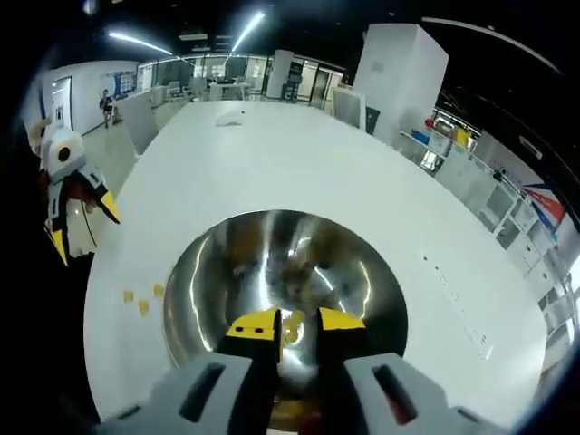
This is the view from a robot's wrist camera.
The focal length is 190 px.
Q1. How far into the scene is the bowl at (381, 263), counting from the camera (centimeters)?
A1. About 17.4 cm.

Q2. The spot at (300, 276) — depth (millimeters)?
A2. About 189 mm.

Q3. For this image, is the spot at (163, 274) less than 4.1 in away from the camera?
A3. No.

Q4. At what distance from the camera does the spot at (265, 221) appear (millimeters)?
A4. About 198 mm.

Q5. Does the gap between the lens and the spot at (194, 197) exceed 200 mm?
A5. Yes.

